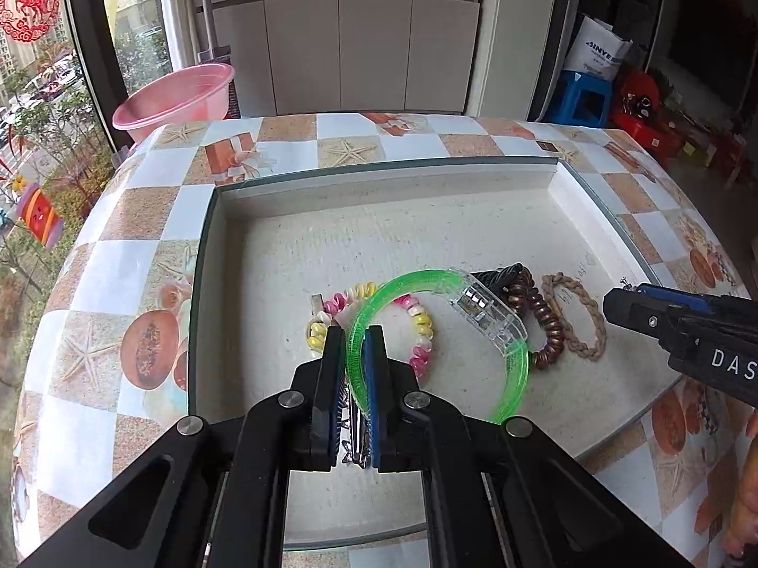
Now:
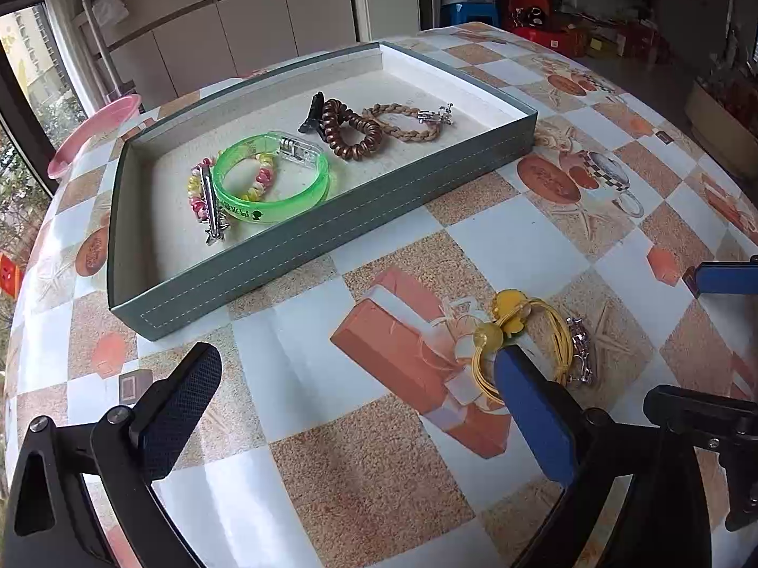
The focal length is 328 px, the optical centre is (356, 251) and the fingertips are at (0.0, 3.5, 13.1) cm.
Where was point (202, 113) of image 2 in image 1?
[329, 185]
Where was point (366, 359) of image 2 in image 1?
out of view
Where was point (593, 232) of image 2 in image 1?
[677, 487]
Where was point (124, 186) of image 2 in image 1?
[209, 267]
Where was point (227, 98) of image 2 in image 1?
[368, 177]
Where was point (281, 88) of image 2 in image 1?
[436, 182]
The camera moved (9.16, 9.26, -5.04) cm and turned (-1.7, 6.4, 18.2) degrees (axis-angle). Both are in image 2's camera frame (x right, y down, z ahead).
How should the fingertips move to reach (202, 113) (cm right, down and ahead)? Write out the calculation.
Match in image 1: (329, 185)
Lens distortion: too large to triangulate
Depth ≈ 27.1 cm
Right of the camera ≈ -14.9 cm
Down from the camera ≈ -13.4 cm
From the fingertips = (right, down, depth) − fingertips = (-14.9, -13.4, 27.1) − (0.0, 3.5, 13.1) = (-14.9, -16.9, 14.0) cm
Between the fingers? no
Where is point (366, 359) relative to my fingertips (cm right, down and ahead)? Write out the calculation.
Match in image 1: out of view, so can't triangulate
Depth ≈ 14.0 cm
Right of the camera ≈ 0.5 cm
Down from the camera ≈ 4.8 cm
From the fingertips = (right, down, depth) − fingertips = (0.5, 4.8, 14.0) − (0.0, 3.5, 13.1) = (0.5, 1.3, 0.9) cm
Between the fingers? maybe
